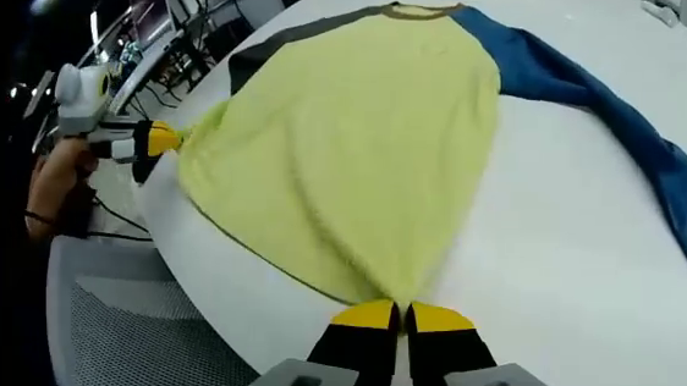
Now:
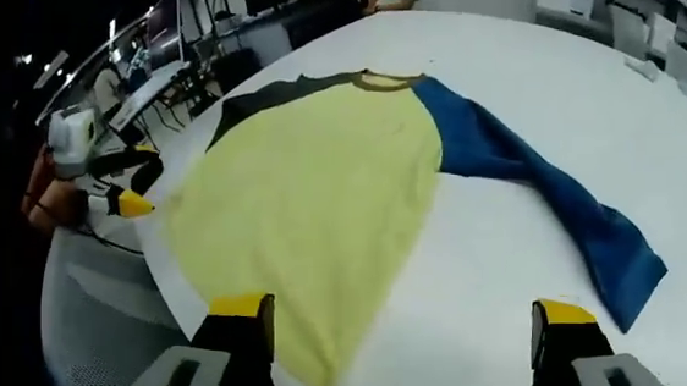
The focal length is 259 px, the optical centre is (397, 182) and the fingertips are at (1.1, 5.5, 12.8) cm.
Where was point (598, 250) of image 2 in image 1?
[665, 181]
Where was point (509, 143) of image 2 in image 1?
[568, 69]
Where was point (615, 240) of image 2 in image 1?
[678, 173]
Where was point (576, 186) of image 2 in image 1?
[639, 117]
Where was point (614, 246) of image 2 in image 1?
[677, 178]
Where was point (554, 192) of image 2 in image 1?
[620, 120]
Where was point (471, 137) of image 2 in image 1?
[526, 61]
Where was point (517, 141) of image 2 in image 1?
[577, 67]
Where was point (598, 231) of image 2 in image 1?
[663, 162]
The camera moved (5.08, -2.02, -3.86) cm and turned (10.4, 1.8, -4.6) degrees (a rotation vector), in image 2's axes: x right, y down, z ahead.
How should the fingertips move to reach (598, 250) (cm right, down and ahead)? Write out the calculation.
Same point in image 1: (665, 181)
Lens distortion: too large to triangulate
Depth ≈ 17.4 cm
Right of the camera ≈ 17.9 cm
Down from the camera ≈ 6.1 cm
Offset = (right, down, depth) − fingertips = (17.9, 6.1, 17.4) − (1.1, 5.5, 12.8) = (16.8, 0.6, 4.6) cm
Between the fingers? no
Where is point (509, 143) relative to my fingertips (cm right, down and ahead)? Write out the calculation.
Same point in image 1: (568, 69)
Lens distortion: too large to triangulate
Depth ≈ 27.1 cm
Right of the camera ≈ 12.6 cm
Down from the camera ≈ -4.4 cm
Offset = (right, down, depth) − fingertips = (12.6, -4.4, 27.1) − (1.1, 5.5, 12.8) = (11.5, -9.9, 14.3) cm
Between the fingers? no
